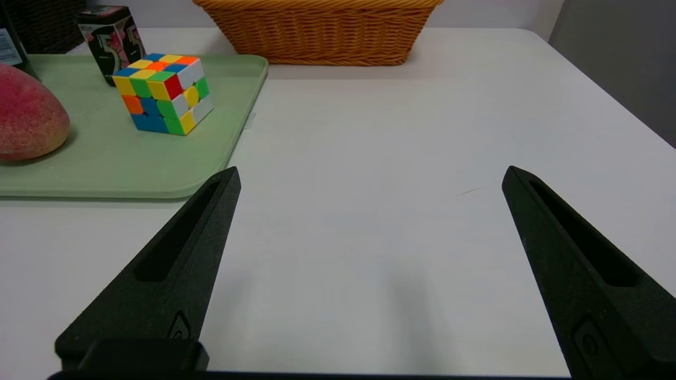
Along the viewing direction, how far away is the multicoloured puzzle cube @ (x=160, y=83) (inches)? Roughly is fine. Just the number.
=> 11
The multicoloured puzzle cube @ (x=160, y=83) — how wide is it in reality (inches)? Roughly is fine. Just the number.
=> 3
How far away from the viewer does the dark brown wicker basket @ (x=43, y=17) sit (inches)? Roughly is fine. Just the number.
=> 18
